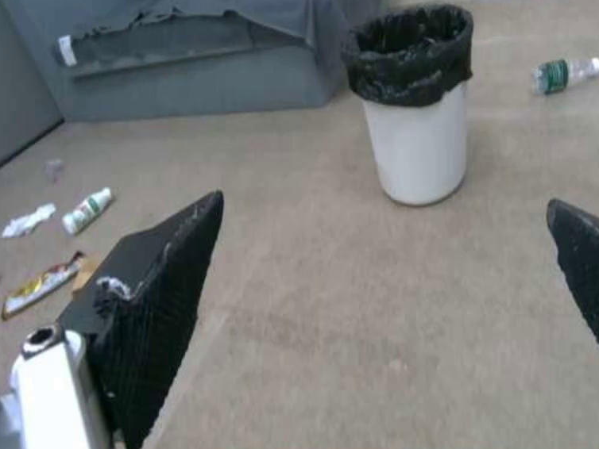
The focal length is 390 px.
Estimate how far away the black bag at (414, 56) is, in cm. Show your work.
Real size ≈ 23.2 cm
Edge pixels: (346, 64), (470, 51)
Size in the image = √((470 − 346)² + (64 − 51)²) = 125 px
Distance from the camera = focal length × real size ÷ size in the image = 390 × 23.2 ÷ 125 = 72.4 cm
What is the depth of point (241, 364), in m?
0.660
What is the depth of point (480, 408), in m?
0.522
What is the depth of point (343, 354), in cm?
62.7
